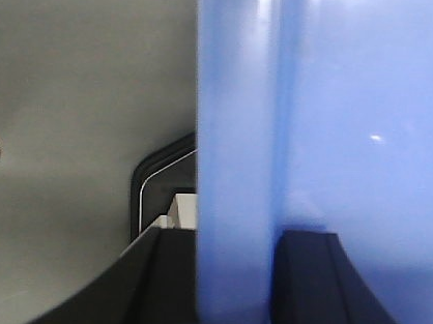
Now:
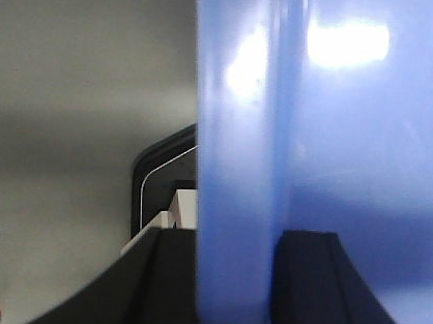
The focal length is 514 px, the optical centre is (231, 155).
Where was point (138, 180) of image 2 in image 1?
[137, 184]
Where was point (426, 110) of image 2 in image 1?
[425, 108]
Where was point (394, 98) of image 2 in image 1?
[393, 97]
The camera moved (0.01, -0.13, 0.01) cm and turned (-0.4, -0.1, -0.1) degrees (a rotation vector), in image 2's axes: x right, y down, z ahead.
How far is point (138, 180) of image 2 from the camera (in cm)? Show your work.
Same point in image 1: (137, 184)
Lens distortion: small
Corrected for the turn = (137, 184) rotated by (0.4, 0.1, 0.1) degrees = (138, 180)
Shift in x = 138 − 138 = 0 px, too small to triangulate
Depth ≈ 102.6 cm
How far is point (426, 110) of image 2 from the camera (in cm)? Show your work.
Same point in image 1: (425, 108)
Lens distortion: small
Corrected for the turn = (425, 108) rotated by (0.4, 0.1, 0.1) degrees = (426, 105)
Shift in y = 105 − 110 = -5 px, too small to triangulate
Depth ≈ 12.4 cm
